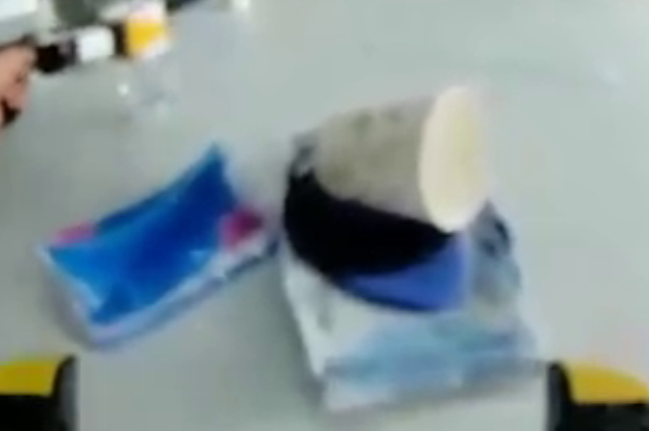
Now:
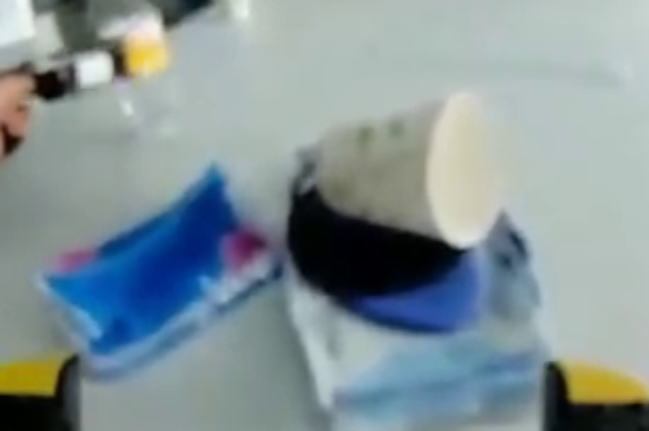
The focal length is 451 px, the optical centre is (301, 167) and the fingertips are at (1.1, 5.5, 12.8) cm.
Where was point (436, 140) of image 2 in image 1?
[429, 131]
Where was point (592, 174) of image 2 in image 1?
[578, 172]
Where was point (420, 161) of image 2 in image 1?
[413, 150]
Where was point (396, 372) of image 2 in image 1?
[384, 346]
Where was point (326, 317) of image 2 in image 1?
[319, 294]
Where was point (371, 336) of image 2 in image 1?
[361, 312]
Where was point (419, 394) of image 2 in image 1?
[406, 367]
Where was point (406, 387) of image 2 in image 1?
[394, 361]
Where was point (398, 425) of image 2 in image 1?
[386, 395]
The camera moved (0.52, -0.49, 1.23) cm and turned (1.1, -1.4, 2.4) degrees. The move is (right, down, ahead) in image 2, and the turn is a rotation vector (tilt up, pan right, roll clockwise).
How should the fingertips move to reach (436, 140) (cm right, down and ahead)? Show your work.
Same point in image 1: (429, 131)
Lens distortion: small
Without the rotation = (429, 131) rotated by (-1.1, 1.4, -2.4) degrees = (439, 134)
Parallax in y = 134 - 140 = -6 px, too small to triangulate
Depth ~ 17.7 cm
Right of the camera ~ 5.5 cm
Down from the camera ~ -1.1 cm
Offset = (right, down, depth) - fingertips = (5.5, -1.1, 17.7) - (1.1, 5.5, 12.8) = (4.4, -6.6, 4.9) cm
Between the fingers? no
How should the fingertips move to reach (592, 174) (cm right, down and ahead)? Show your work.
Same point in image 1: (578, 172)
Lens distortion: too large to triangulate
Depth ~ 26.7 cm
Right of the camera ~ 20.3 cm
Down from the camera ~ 0.5 cm
Offset = (right, down, depth) - fingertips = (20.3, 0.5, 26.7) - (1.1, 5.5, 12.8) = (19.2, -5.0, 13.9) cm
Between the fingers? no
